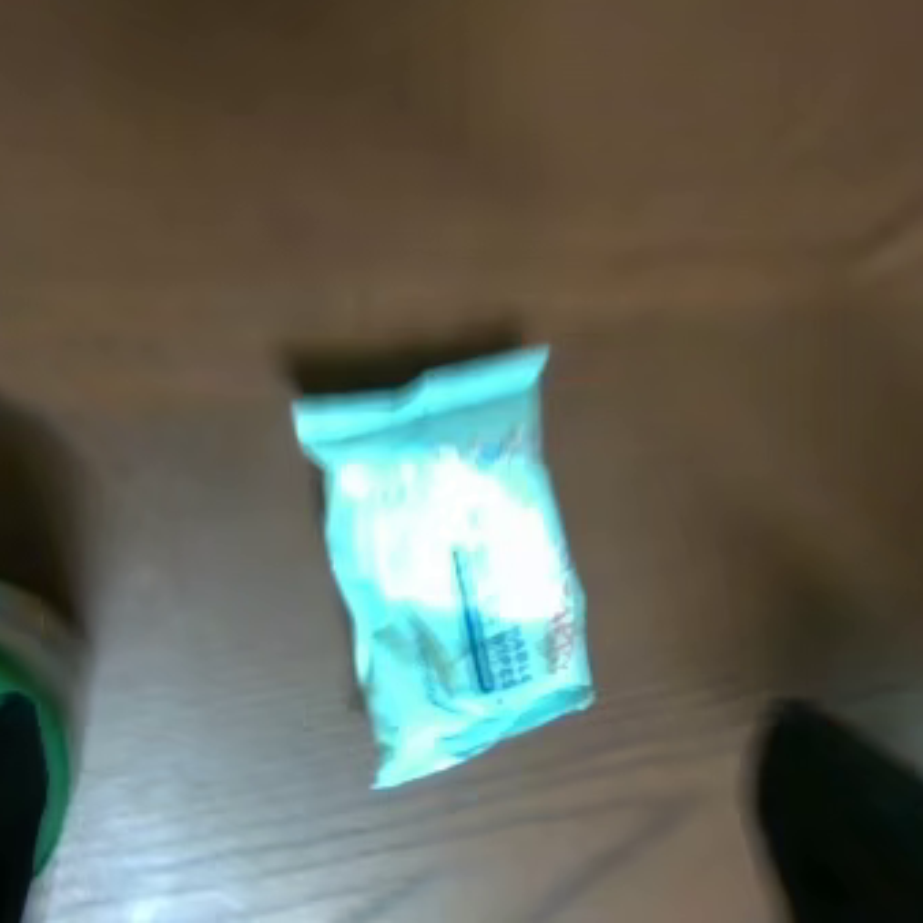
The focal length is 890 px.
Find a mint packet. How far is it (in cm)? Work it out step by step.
Position in the image: (441, 517)
Edges: (418, 378), (500, 740)
Size in the image = sqrt((500 - 418)^2 + (740 - 378)^2) = 371 px
Physical size: about 12.4 cm
Distance = focal length * physical size / size in the image = 890 * 12.4 / 371 = 29.7 cm
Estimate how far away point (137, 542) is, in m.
0.283
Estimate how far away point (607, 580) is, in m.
0.328
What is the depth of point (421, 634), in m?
0.286
